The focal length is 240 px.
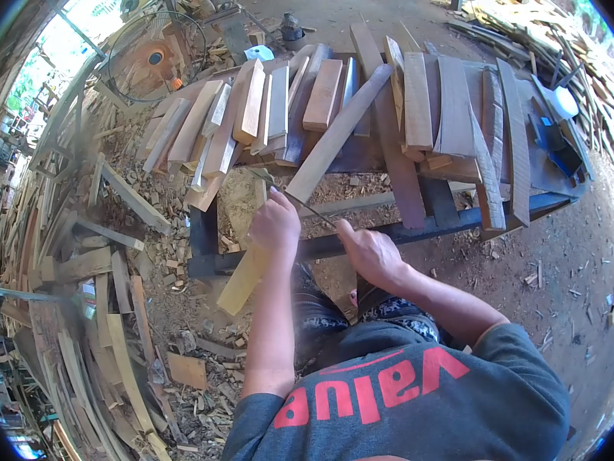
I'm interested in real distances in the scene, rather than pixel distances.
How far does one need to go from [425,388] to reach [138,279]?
164.6cm

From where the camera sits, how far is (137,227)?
1372 millimetres

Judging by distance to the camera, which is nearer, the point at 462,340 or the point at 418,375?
the point at 418,375

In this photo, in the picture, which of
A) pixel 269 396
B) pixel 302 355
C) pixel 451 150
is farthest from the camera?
pixel 302 355

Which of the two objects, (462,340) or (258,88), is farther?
(258,88)

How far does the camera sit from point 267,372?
299 millimetres

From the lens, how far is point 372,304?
0.556 metres

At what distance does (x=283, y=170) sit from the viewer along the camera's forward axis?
19.37 inches

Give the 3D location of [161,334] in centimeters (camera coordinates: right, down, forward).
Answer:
(-92.3, 65.9, 118.3)

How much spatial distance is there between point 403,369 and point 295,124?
1.565 feet

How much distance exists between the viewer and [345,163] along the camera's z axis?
0.465m

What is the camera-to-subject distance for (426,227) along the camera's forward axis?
42.3 centimetres

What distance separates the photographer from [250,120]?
43.3 centimetres

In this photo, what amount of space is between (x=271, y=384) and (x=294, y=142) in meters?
0.434

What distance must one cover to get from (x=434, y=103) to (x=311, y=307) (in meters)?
0.545

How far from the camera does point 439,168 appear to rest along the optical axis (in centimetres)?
36.8

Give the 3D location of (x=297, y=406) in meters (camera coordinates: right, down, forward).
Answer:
(-0.011, 0.202, 0.216)

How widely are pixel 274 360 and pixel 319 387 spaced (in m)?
0.104

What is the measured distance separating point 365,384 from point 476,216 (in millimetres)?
399

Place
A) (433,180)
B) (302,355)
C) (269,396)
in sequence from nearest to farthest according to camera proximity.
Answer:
(269,396)
(433,180)
(302,355)

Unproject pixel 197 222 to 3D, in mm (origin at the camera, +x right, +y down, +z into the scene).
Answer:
(-253, -18, 509)

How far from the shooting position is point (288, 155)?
454 mm

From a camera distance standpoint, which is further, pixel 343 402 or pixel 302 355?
pixel 302 355
